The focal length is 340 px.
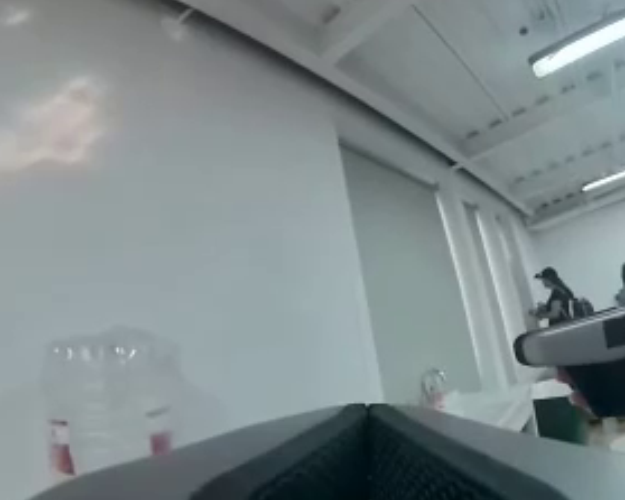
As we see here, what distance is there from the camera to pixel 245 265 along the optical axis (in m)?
1.091

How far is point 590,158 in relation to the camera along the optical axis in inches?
102.50

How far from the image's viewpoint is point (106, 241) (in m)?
0.834

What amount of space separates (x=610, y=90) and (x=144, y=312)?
2751 millimetres

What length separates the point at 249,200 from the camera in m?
1.184

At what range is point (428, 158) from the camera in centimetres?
228.1

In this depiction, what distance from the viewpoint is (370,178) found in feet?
6.311

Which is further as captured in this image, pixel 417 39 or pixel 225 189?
pixel 417 39

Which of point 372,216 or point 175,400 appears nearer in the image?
point 175,400

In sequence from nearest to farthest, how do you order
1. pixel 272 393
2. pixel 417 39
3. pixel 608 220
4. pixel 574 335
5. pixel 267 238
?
pixel 574 335 < pixel 272 393 < pixel 267 238 < pixel 417 39 < pixel 608 220

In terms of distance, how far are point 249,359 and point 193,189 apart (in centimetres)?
55.0

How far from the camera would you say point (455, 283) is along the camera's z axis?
2.187 meters

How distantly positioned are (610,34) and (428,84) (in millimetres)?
1036

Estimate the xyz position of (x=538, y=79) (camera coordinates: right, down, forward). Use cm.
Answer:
(142.5, -111.2, 172.5)

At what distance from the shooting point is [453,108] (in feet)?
6.699

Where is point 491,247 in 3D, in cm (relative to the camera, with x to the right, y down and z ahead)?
(154.1, -1.4, 265.6)

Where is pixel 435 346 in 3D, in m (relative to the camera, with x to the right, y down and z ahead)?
(0.684, 0.553, 1.785)

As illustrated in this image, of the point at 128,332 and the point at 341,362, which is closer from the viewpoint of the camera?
the point at 128,332

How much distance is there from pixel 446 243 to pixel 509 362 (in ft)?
3.515

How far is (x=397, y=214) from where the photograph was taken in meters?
1.985

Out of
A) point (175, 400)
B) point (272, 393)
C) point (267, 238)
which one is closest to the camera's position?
point (175, 400)

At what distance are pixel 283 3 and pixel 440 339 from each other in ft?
6.300

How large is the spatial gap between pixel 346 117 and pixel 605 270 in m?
3.353
